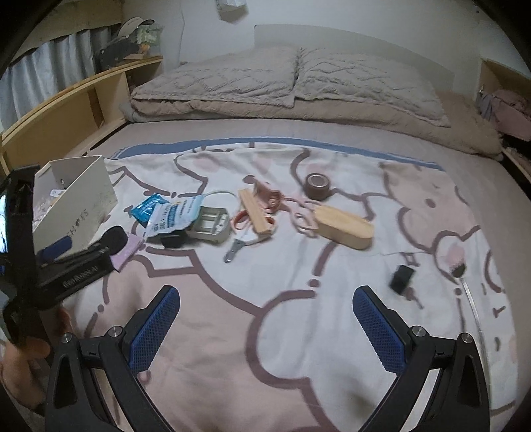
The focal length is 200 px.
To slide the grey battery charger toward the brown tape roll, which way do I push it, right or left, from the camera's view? right
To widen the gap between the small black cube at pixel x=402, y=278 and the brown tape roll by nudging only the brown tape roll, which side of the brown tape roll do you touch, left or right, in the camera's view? right
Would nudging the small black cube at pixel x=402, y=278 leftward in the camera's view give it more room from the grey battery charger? no
